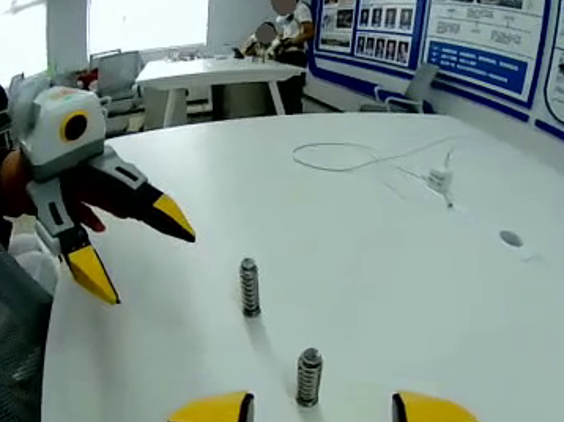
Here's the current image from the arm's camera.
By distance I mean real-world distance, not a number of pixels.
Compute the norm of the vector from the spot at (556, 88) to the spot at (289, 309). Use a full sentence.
The spot at (289, 309) lies at a distance from the spot at (556, 88) of about 2.232 meters.
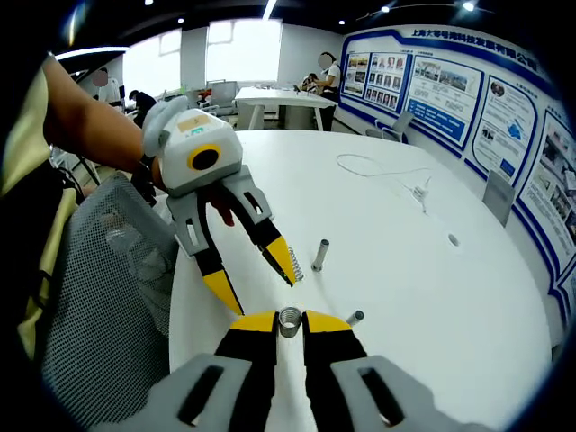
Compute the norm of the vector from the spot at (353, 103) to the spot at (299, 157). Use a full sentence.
The spot at (299, 157) lies at a distance from the spot at (353, 103) of about 3.820 meters.
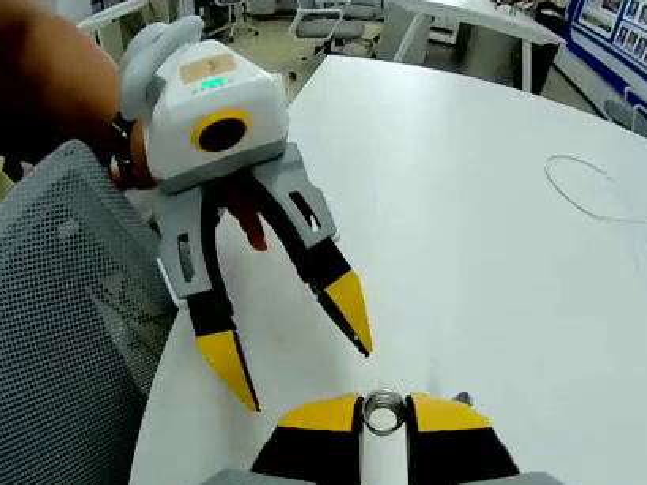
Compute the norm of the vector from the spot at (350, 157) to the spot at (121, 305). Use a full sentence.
The spot at (121, 305) lies at a distance from the spot at (350, 157) of about 0.304 meters.
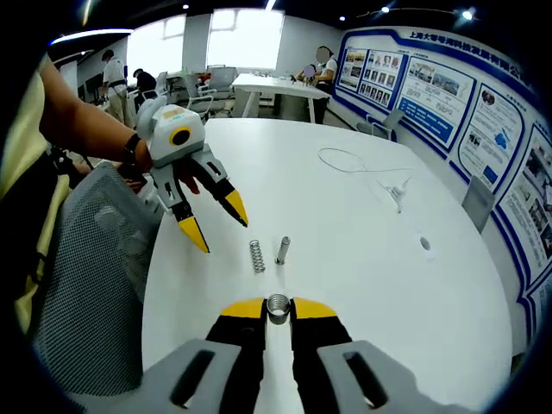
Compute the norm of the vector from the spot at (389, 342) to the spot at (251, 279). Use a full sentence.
The spot at (251, 279) lies at a distance from the spot at (389, 342) of about 0.251 meters.
